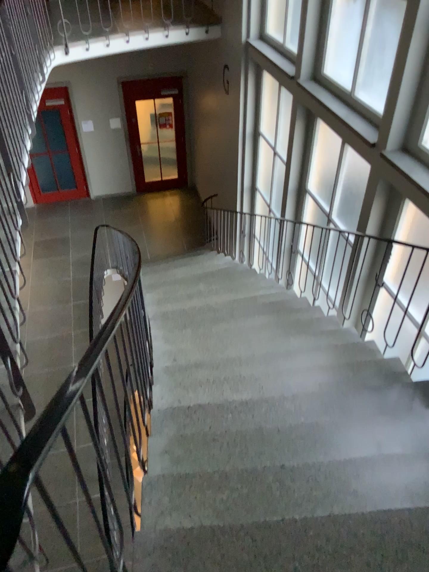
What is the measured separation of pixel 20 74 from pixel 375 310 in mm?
3091

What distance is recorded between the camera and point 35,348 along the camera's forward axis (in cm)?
189

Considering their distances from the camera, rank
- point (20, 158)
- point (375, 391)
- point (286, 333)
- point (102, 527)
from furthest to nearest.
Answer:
point (286, 333)
point (20, 158)
point (375, 391)
point (102, 527)

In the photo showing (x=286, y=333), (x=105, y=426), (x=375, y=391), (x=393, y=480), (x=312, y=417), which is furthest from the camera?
(x=286, y=333)

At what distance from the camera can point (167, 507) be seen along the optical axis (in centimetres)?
182

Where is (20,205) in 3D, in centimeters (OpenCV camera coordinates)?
(-115, -44, 281)

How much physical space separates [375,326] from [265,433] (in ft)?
5.75

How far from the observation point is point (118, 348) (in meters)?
1.63

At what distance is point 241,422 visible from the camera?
248 centimetres

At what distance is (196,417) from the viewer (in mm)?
2564

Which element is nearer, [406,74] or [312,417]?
[312,417]

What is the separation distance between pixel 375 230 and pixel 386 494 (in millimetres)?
2357

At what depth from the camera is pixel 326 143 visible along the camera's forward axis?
4.51 m

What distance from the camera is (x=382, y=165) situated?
3.49 metres

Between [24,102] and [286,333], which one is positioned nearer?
[24,102]

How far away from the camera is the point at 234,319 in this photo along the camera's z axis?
4.30 metres

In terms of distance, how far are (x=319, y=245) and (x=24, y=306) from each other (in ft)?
9.55

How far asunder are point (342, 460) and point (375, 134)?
259 cm

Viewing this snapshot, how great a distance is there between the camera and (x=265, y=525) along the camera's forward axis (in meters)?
1.66

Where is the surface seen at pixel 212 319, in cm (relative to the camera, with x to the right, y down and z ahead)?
(-1, 36, 436)

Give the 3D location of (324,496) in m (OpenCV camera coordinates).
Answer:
(0.43, 0.85, 1.85)

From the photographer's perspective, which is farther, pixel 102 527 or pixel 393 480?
pixel 393 480

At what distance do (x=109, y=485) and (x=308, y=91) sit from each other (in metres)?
4.13
